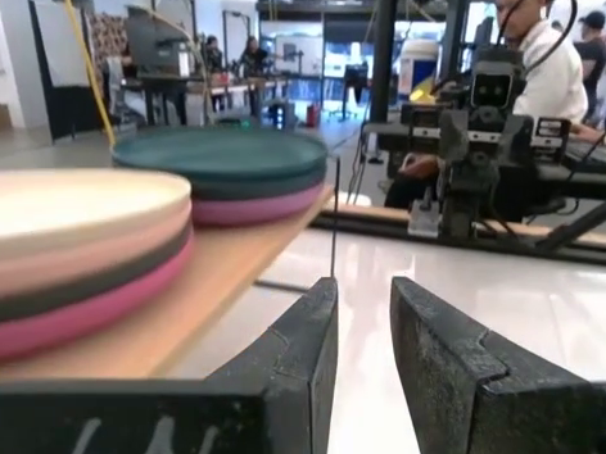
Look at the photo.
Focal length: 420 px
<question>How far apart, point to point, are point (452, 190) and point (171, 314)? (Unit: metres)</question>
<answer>0.554 m</answer>
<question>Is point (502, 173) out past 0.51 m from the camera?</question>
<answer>yep</answer>
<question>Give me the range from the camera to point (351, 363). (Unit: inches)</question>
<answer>16.1 in</answer>
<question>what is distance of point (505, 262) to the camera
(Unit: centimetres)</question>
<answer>63.8 cm</answer>
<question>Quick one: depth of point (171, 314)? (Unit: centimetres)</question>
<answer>21.6 cm</answer>
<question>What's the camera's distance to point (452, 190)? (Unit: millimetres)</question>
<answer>663 mm</answer>
